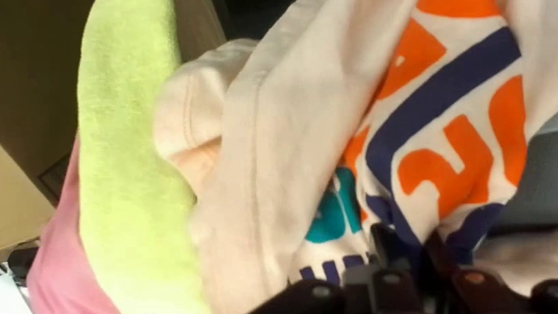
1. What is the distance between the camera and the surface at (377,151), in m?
0.159 m.
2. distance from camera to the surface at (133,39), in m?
0.283 m.
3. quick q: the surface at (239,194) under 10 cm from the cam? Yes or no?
No.
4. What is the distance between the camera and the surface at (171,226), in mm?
259 mm.
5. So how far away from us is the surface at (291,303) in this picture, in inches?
4.5 in.
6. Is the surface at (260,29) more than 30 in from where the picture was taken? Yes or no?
Yes.
